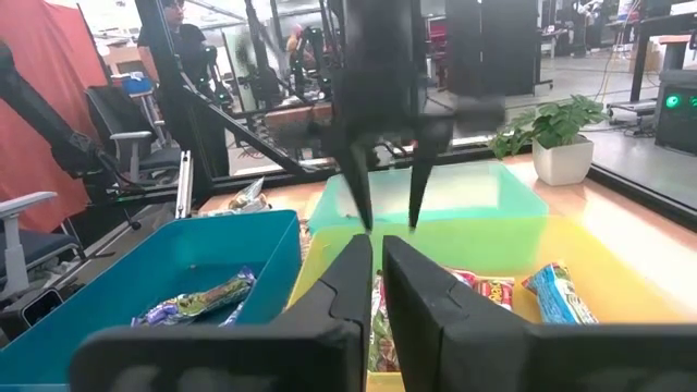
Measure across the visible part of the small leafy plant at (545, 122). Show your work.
Actual size ≈ 6.3 cm
Edges: (540, 106), (553, 145)
Size in pixels = sqrt((553 - 540)^2 + (145 - 106)^2) = 41 px
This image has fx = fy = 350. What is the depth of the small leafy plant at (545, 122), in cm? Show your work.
Distance = focal length * actual size / size in pixels = 350 * 6.3 / 41 = 53.8 cm
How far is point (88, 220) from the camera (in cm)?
247.2
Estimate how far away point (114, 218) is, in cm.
273.3
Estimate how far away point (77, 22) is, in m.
2.384
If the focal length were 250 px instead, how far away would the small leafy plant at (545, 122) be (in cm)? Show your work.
Distance = focal length * actual size / size in pixels = 250 * 6.3 / 41 = 38.4 cm
